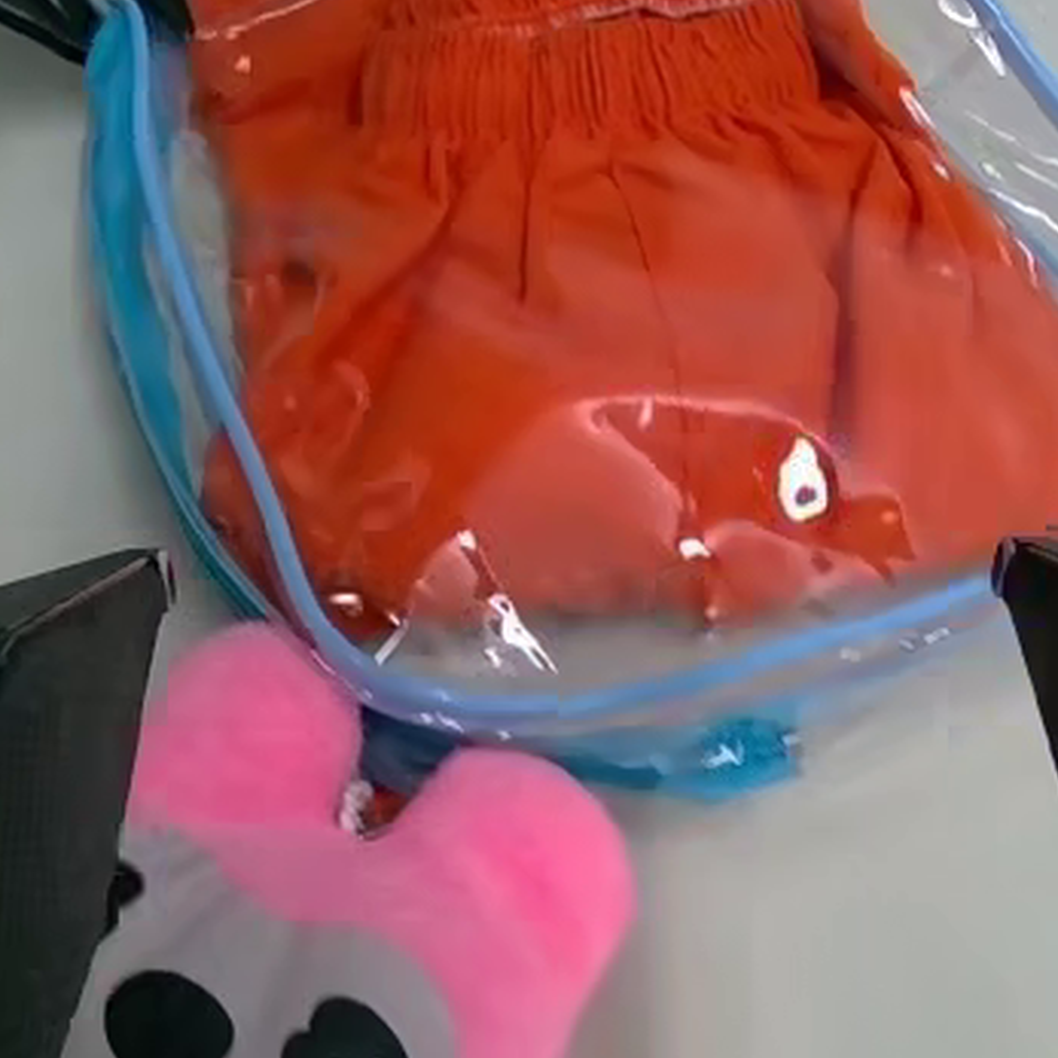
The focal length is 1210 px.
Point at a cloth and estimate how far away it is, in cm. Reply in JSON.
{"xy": [629, 306], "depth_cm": 22.5}
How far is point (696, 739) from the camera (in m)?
0.199
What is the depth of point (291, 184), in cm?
25.1
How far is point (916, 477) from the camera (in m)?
0.220
